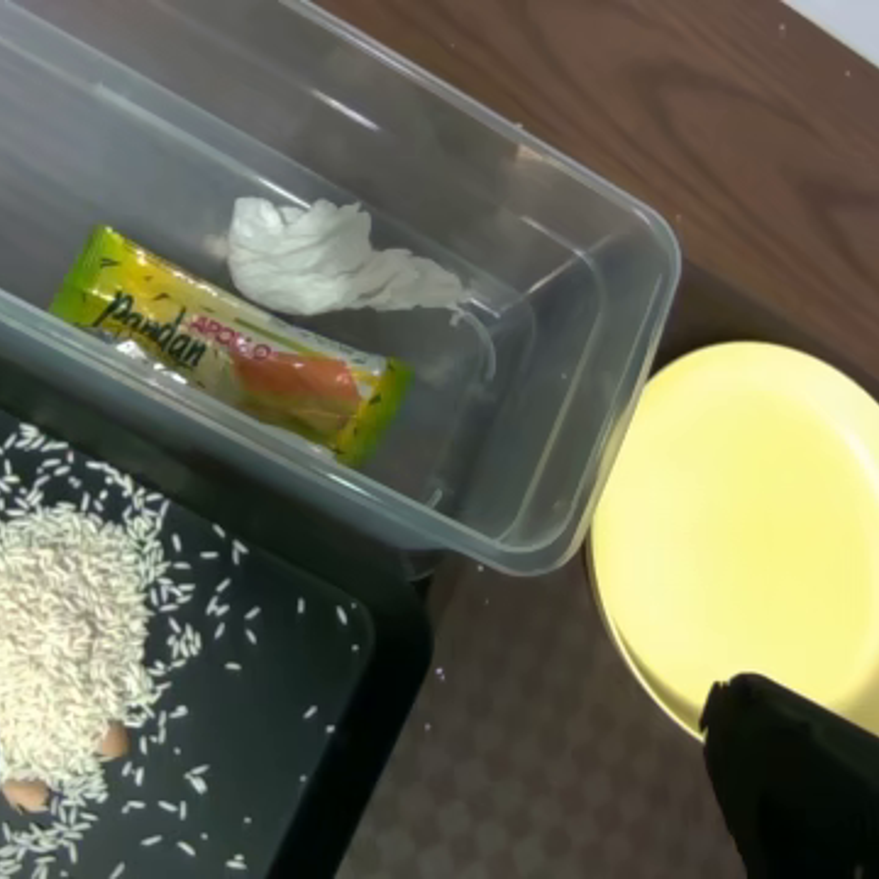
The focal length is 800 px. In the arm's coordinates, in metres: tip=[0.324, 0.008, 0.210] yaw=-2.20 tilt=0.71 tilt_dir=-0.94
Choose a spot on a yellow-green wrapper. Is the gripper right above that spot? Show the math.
Yellow-green wrapper: at (323, 389)
Where the gripper would land: (192, 644)
Offset right in the picture ≈ 0.044 m
Offset up in the picture ≈ 0.098 m
Picture right, in the arm's axes = (cos(yaw), sin(yaw)) = (cos(-2.20), sin(-2.20)) = (-0.589, -0.808)
Picture up, in the arm's axes = (-sin(yaw), cos(yaw)) = (0.808, -0.589)
Move = offset right * picture right + offset up * picture up = 0.044 * (-0.589, -0.808) + 0.098 * (0.808, -0.589) = (0.053, -0.093) m
New position = tip + move = (0.324, 0.008) + (0.053, -0.093) = (0.377, -0.085) m
Distance to move = sqrt(0.053^2 + (-0.093)^2) = 0.107 m
Lined up (within 0.02 m)? 0.107 >= 0.02, so no
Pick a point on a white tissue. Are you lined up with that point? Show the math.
White tissue: at (306, 267)
Where the gripper would land: (192, 644)
Offset right in the picture ≈ 0.034 m
Offset up in the picture ≈ 0.141 m
Picture right, in the arm's axes = (cos(yaw), sin(yaw)) = (cos(-2.20), sin(-2.20)) = (-0.589, -0.808)
Picture up, in the arm's axes = (-sin(yaw), cos(yaw)) = (0.808, -0.589)
Move = offset right * picture right + offset up * picture up = 0.034 * (-0.589, -0.808) + 0.141 * (0.808, -0.589) = (0.094, -0.111) m
New position = tip + move = (0.324, 0.008) + (0.094, -0.111) = (0.418, -0.103) m
Distance to move = sqrt(0.094^2 + (-0.111)^2) = 0.145 m
Lined up (within 0.02 m)? 0.145 >= 0.02, so no
